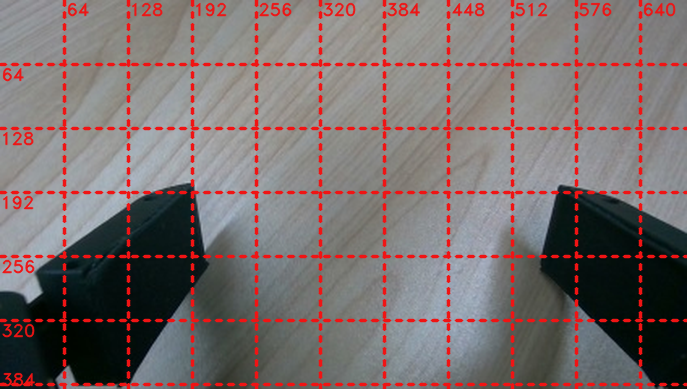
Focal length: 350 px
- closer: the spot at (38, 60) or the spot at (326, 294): The spot at (326, 294).
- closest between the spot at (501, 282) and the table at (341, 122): The spot at (501, 282).
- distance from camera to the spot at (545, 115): 11.6 centimeters.
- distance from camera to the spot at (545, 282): 9.4 centimeters.
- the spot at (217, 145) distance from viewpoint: 11.1 centimeters.
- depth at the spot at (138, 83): 12.1 centimeters.
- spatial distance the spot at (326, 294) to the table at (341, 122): 5.5 centimeters.
